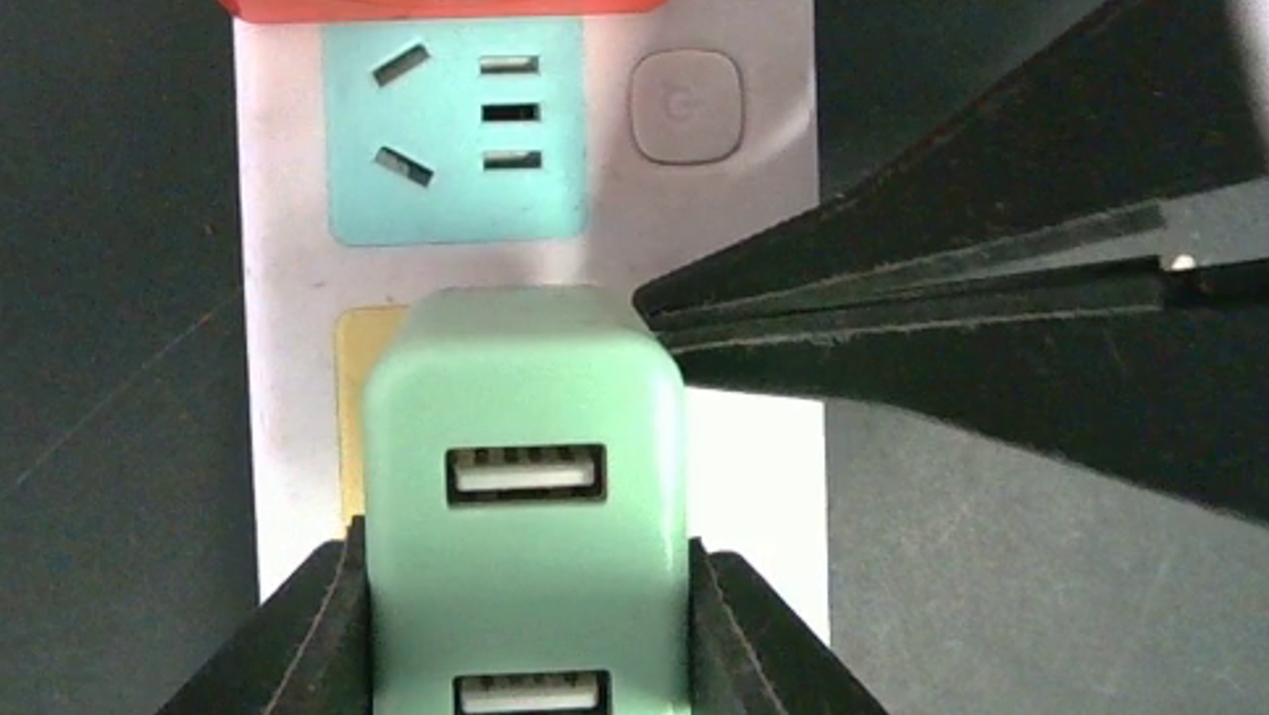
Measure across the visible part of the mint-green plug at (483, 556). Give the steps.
Real size ~ 2.5 cm
Opposite edges: (367, 559), (687, 553)
Apparent size = sqrt((687 - 367)**2 + (559 - 553)**2) = 320 px
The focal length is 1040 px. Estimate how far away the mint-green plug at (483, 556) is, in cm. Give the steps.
Distance from the camera = focal length * real size / apparent size = 1040 * 2.5 / 320 = 8.1 cm
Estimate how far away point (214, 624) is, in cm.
16.5
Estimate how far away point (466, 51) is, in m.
0.135
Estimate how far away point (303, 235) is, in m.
0.134
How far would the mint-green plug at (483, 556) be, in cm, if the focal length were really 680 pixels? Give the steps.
Distance from the camera = focal length * real size / apparent size = 680 * 2.5 / 320 = 5.3 cm
